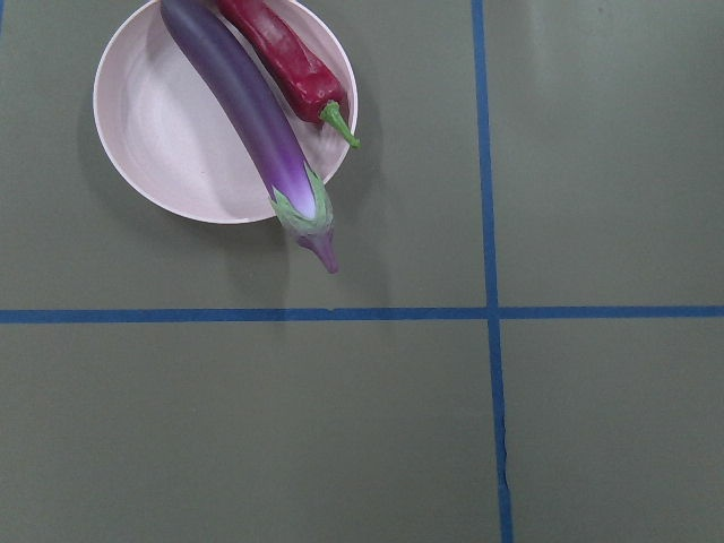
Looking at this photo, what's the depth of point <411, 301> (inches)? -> 16.9 in.
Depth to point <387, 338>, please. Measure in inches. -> 16.7 in.
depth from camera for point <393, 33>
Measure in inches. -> 18.1 in.
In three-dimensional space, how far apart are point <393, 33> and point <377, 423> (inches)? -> 13.1 in.
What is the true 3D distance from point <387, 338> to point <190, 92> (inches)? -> 10.1 in.
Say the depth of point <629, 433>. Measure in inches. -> 17.1 in.
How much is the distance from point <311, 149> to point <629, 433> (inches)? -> 13.9 in.
